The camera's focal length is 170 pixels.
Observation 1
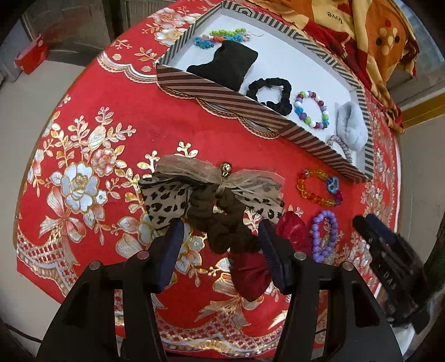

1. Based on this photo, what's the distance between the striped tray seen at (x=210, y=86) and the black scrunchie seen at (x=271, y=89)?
approximately 3.9 in
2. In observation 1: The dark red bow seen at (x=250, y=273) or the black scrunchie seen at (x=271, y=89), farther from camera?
the black scrunchie
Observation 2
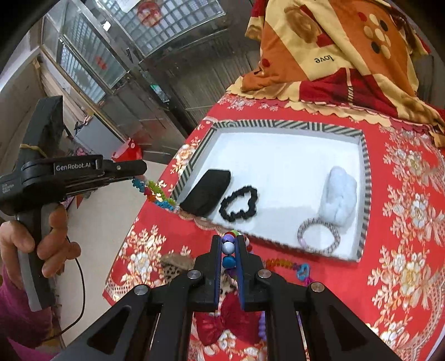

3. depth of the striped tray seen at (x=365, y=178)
approximately 7.6 in
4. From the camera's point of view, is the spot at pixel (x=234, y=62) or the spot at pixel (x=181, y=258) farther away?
the spot at pixel (x=234, y=62)
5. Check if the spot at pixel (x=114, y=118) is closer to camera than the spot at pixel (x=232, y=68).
no
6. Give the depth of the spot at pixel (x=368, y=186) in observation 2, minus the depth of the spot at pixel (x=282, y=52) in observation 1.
-1.5 in
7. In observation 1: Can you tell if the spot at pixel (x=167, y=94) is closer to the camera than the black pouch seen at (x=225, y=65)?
no
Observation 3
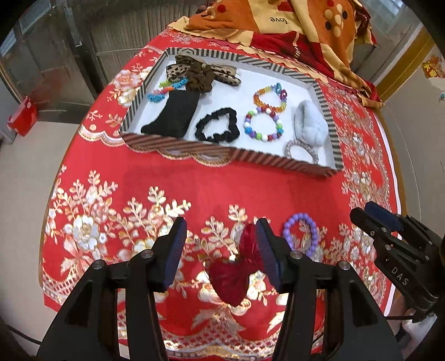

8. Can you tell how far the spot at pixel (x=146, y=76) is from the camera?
approximately 8.7 in
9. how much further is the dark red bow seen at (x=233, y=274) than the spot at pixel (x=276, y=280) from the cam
approximately 4.0 in
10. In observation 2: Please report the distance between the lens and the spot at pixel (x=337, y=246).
approximately 7.5 in
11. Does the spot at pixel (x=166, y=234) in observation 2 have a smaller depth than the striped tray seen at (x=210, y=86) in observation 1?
no
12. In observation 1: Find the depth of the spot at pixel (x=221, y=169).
approximately 6.2 in
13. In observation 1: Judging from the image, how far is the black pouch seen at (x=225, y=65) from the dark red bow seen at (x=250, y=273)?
approximately 7.8 in
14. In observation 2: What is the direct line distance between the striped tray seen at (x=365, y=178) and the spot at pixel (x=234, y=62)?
approximately 29.3 in
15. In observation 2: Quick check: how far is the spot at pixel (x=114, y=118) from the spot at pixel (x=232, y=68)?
approximately 77.4 in
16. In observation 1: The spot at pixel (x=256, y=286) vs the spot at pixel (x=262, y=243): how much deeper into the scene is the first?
approximately 1.8 in
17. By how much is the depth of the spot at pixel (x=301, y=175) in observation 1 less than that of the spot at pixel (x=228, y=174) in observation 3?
1.4 in
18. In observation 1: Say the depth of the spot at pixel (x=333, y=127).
approximately 8.7 in
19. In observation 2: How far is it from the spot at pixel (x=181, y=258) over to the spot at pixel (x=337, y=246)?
approximately 9.3 in
